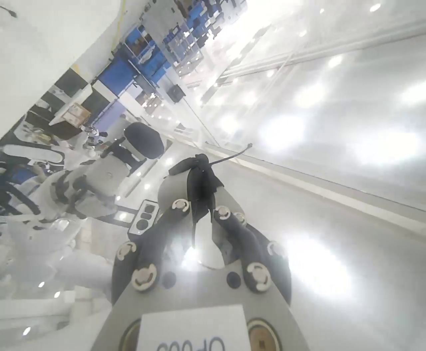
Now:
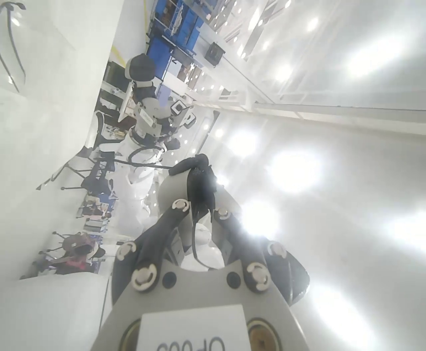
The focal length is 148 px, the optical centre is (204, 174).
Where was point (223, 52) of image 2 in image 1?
[184, 94]
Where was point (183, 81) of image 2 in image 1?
[140, 104]
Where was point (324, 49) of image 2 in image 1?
[256, 118]
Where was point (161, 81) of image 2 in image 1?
[116, 97]
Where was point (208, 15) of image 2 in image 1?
[175, 62]
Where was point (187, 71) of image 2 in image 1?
[146, 98]
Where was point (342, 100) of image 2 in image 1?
[266, 157]
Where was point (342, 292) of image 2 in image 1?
hidden
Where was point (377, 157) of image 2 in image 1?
[286, 202]
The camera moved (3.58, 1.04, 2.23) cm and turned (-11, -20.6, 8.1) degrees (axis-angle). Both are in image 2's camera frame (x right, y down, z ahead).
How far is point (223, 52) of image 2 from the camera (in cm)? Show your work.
In image 1: (184, 94)
Lens distortion: small
Corrected for the turn = (184, 94) rotated by (11, 20.6, -8.1) degrees = (224, 52)
Shift in x = 224 - 223 = 1 px, too small to triangulate
Depth ≈ 456.9 cm
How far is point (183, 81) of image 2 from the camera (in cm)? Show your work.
In image 1: (140, 104)
Lens distortion: small
Corrected for the turn = (140, 104) rotated by (11, 20.6, -8.1) degrees = (182, 81)
Shift in x = 182 - 183 = -1 px, too small to triangulate
Depth ≈ 603.5 cm
